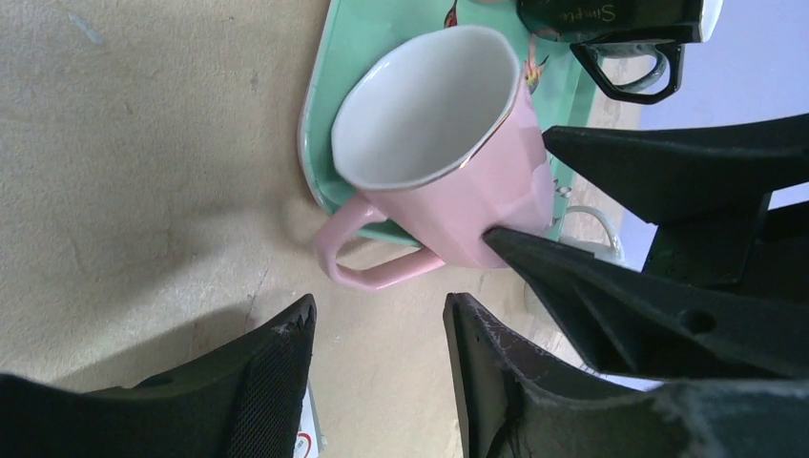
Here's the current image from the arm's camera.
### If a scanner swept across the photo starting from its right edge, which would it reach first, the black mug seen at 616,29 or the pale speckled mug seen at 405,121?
the black mug

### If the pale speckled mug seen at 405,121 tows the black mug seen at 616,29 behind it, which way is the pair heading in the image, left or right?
left

